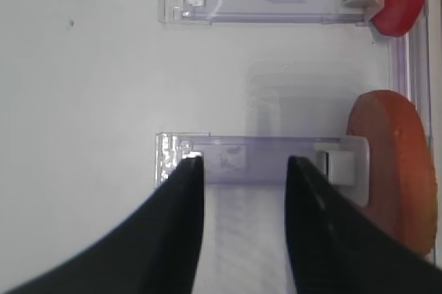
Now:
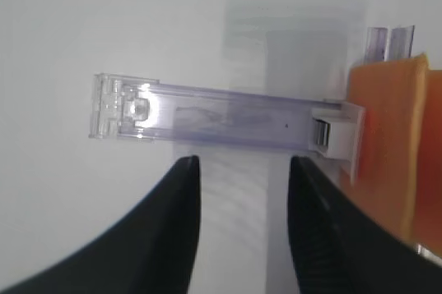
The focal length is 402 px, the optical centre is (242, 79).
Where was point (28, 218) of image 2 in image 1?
out of view
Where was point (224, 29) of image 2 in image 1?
out of view
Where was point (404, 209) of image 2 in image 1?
out of view
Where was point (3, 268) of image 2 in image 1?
out of view
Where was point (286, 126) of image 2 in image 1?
out of view
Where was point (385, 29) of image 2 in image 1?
out of view
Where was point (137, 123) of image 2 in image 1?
out of view
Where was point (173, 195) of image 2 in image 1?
on the gripper
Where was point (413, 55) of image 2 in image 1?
out of view
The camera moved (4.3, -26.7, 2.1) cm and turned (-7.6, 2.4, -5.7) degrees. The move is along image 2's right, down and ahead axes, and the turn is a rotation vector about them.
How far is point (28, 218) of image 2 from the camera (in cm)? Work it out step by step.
In image 1: out of view, so can't triangulate
Estimated depth ~ 24.9 cm
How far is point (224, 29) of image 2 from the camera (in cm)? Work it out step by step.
In image 1: out of view, so can't triangulate
Estimated depth ~ 25.0 cm
